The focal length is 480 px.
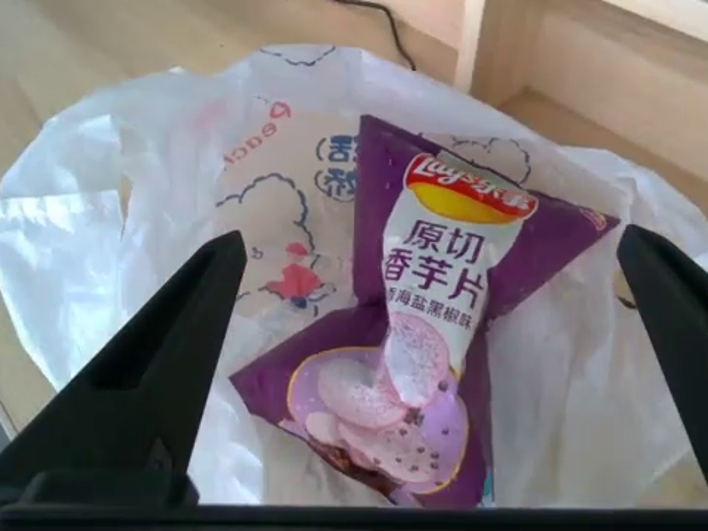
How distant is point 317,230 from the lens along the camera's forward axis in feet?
1.257

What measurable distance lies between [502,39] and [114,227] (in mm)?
339

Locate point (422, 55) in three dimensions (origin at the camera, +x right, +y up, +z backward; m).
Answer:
(0.077, 0.238, -0.541)

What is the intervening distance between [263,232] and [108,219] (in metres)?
0.185

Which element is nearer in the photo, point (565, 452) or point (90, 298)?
point (90, 298)

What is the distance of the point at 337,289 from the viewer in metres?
0.349

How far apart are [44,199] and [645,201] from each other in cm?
28.8

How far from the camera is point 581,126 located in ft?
1.411

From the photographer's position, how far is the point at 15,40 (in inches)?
24.21

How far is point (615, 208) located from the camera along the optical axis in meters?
0.272

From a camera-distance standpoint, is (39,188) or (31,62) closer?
(39,188)

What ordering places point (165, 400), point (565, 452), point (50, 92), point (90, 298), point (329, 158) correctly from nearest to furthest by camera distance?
point (165, 400) → point (90, 298) → point (565, 452) → point (329, 158) → point (50, 92)

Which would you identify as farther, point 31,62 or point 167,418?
point 31,62

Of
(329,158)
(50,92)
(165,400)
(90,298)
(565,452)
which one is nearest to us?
(165,400)

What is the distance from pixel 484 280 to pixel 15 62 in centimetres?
62.3

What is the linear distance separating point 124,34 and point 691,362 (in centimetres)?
69.5

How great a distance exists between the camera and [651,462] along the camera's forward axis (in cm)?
22.2

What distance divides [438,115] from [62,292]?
23.2cm

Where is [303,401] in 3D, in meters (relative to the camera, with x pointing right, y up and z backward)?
(-0.023, -0.063, -0.225)

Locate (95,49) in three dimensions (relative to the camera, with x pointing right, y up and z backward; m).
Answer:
(-0.302, 0.254, -0.592)

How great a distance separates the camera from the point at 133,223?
19.1cm

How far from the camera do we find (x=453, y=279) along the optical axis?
214mm

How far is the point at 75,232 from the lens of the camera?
187 millimetres
